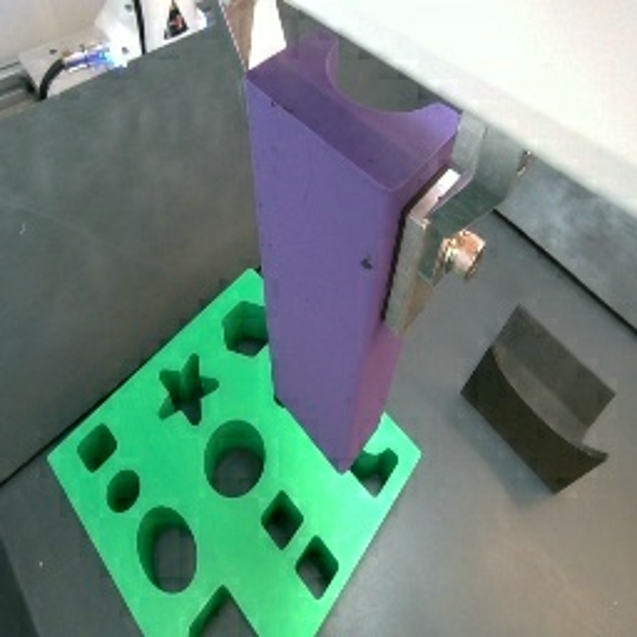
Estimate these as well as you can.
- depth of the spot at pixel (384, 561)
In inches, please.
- 13.9 in
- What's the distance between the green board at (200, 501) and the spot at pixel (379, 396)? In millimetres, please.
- 186 mm
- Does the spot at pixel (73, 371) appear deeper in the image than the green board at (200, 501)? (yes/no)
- yes
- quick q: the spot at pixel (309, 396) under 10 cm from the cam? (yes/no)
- no
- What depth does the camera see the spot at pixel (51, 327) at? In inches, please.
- 14.2 in
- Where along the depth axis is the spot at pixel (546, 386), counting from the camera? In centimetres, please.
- 44.1 cm
